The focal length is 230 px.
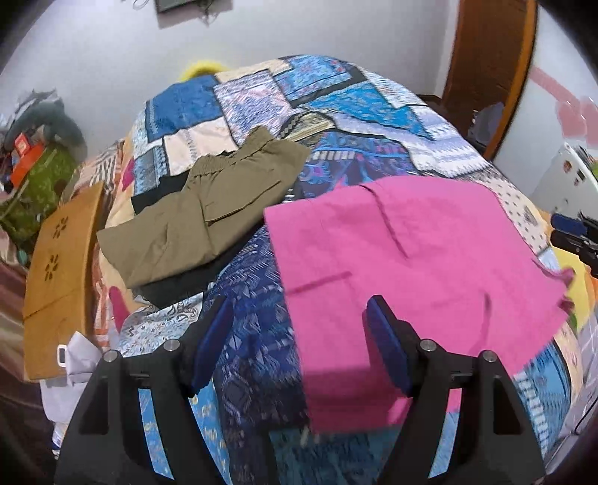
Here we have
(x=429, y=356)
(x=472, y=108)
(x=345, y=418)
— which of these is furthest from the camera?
(x=472, y=108)

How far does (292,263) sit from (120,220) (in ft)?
1.268

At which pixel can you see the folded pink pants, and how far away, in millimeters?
[411,253], 165 millimeters

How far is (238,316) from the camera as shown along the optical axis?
18.9 cm

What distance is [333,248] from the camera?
0.170m

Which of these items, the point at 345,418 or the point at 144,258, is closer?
the point at 345,418

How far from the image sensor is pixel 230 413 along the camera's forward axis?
0.135 meters

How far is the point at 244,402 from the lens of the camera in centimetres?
13.8

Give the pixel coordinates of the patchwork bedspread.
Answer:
(253,92)

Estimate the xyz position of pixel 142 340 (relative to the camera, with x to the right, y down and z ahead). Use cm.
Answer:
(-20.7, 13.2, 22.7)

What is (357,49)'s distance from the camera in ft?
3.903

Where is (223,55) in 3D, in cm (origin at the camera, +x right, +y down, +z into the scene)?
(-44.7, -108.0, 95.7)

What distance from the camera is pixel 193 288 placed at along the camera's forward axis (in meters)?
0.273

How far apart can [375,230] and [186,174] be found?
1.259 feet

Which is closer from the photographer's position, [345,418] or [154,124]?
[345,418]

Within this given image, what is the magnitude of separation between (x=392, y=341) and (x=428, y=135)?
501 mm

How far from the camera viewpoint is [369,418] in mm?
101

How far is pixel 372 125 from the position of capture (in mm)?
338

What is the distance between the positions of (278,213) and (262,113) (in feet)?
1.430
